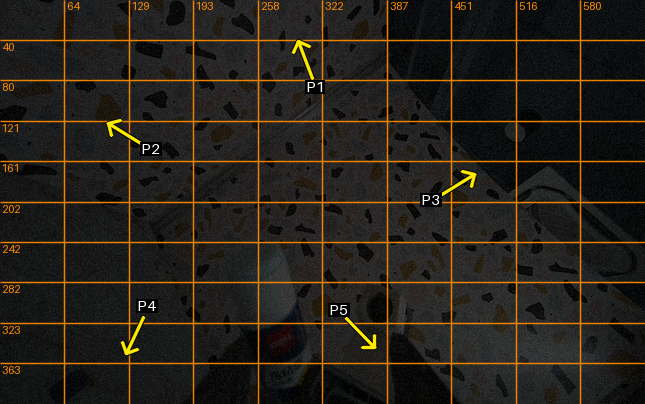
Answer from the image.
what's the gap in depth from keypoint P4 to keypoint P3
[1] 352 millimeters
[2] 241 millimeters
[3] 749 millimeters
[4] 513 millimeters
[1] 352 millimeters
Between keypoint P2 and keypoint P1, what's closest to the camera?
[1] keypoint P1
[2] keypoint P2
[2] keypoint P2
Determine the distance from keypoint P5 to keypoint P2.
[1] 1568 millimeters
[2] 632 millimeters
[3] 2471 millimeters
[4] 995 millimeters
[2] 632 millimeters
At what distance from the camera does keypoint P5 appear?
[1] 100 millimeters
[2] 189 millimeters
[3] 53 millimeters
[2] 189 millimeters
